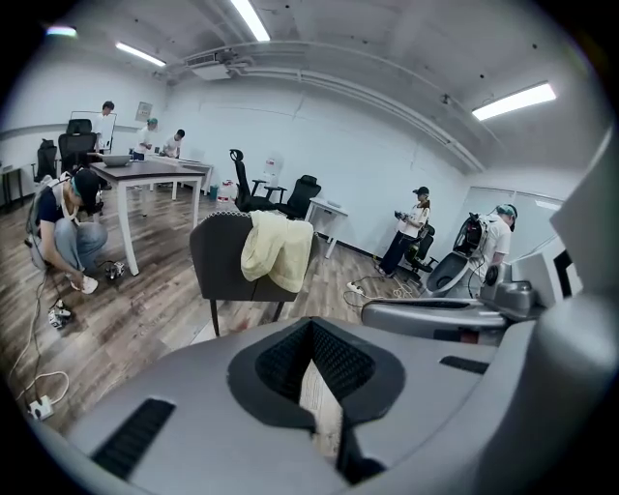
[request] Which is farther out, the surface at (186, 230) or the surface at (343, 266)?
[reply] Probably the surface at (343, 266).
[request] From the surface at (347, 208), how far is the surface at (321, 275) (m)?
[reply] Straight line: 1.55 meters.
[request] Tell me the distance from the viewpoint to the surface at (277, 136). Measure in m.
[reply] Somewhere near 2.38 meters.
[request] So how far away from us is the surface at (347, 208) in this picture (m)?
[reply] That's 2.65 meters.
[request] how much deeper in the frame is the surface at (346, 244) than the surface at (321, 275)
Measure in m.
[reply] The surface at (346, 244) sits 1.17 meters further back.
[request] What is the depth value of the surface at (193, 287) (m)?
[reply] I'd say 0.89 meters.
